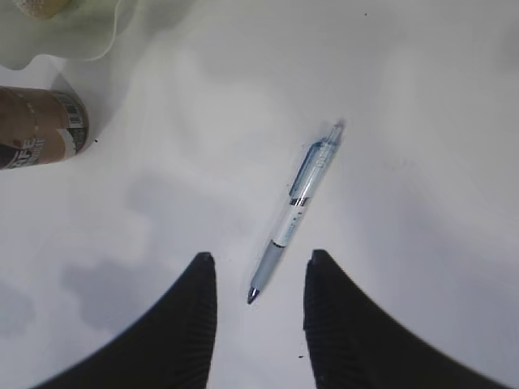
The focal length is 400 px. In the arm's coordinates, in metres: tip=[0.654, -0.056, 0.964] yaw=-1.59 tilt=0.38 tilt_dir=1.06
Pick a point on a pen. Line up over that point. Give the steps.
Pen: pixel (321, 151)
Going straight down, the gripper lands at: (330, 160)
Gap right in the picture ≈ -0.006 m
Gap up in the picture ≈ 0.006 m
Picture right, in the arm's axes = (cos(yaw), sin(yaw)) = (cos(-1.59), sin(-1.59)) = (-0.019, -1.000)
Picture up, in the arm's axes = (-sin(yaw), cos(yaw)) = (1.000, -0.019)
Move = gap right * picture right + gap up * picture up = -0.006 * (-0.019, -1.000) + 0.006 * (1.000, -0.019) = (0.006, 0.006) m
Target = tip + move = (0.654, -0.056) + (0.006, 0.006) = (0.660, -0.050) m
Length of the move = sqrt(0.006^2 + 0.006^2) = 0.008 m
Already lined up (within 0.02 m)? 0.008 < 0.02, so yes
